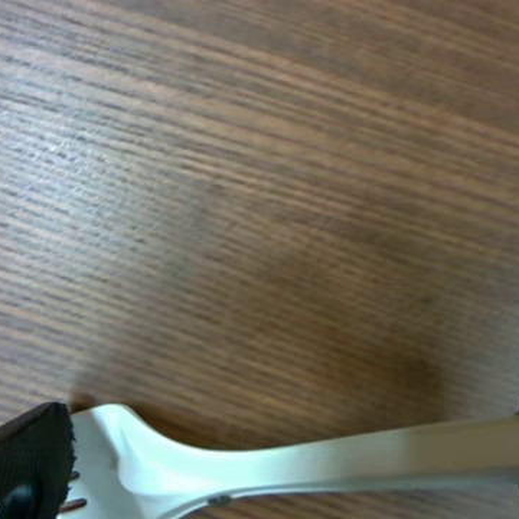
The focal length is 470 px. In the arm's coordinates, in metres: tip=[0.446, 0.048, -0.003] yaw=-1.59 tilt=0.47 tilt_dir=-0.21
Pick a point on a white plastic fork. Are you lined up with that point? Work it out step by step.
White plastic fork: at (152, 477)
Going straight down, the gripper lands at: (285, 407)
Gap right in the picture ≈ -0.030 m
Gap up in the picture ≈ -0.015 m
Picture right, in the arm's axes = (cos(yaw), sin(yaw)) = (cos(-1.59), sin(-1.59)) = (-0.019, -1.000)
Picture up, in the arm's axes = (-sin(yaw), cos(yaw)) = (1.000, -0.019)
Move = gap right * picture right + gap up * picture up = -0.030 * (-0.019, -1.000) + (-0.015) * (1.000, -0.019) = (-0.014, 0.030) m
Target = tip + move = (0.446, 0.048) + (-0.014, 0.030) = (0.432, 0.078) m
Length of the move = sqrt((-0.014)^2 + 0.030^2) = 0.033 m
Lined up (within 0.02 m)? 0.033 >= 0.02, so no
